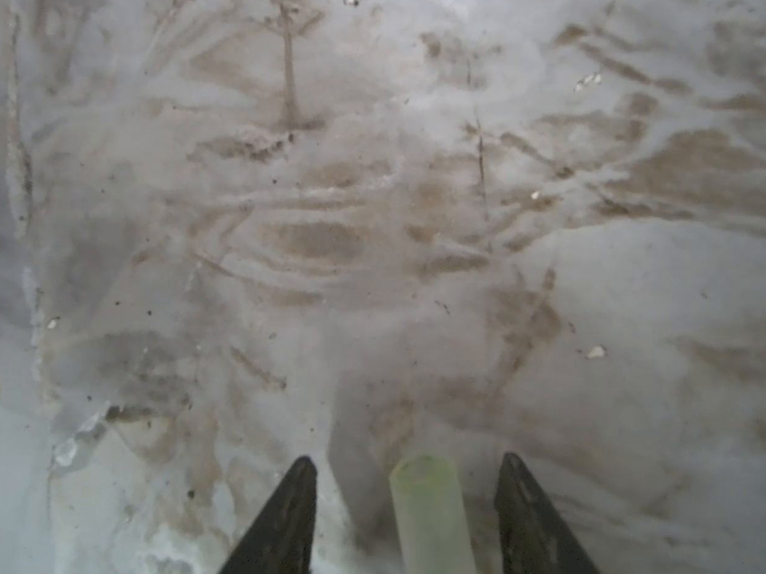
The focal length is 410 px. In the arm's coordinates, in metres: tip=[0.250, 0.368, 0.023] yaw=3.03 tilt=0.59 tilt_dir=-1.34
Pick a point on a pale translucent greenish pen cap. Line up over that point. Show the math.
Pale translucent greenish pen cap: pixel (433, 520)
Spot straight below the gripper: (414, 469)
Error right in the image: about 0.005 m
Error up in the image: about -0.010 m
Image right, in the arm's axes = (cos(yaw), sin(yaw)) = (cos(3.03), sin(3.03)) = (-0.994, 0.111)
Image up, in the arm's axes = (-sin(yaw), cos(yaw)) = (-0.111, -0.994)
Move = error right * image right + error up * image up = 0.005 * (-0.994, 0.111) + (-0.010) * (-0.111, -0.994) = (-0.004, 0.010) m
Target = tip + move = (0.250, 0.368) + (-0.004, 0.010) = (0.246, 0.378) m
Distance to move = sqrt((-0.004)^2 + 0.010^2) = 0.011 m
Lined up to begin with (within 0.02 m)? 0.011 < 0.02, so yes
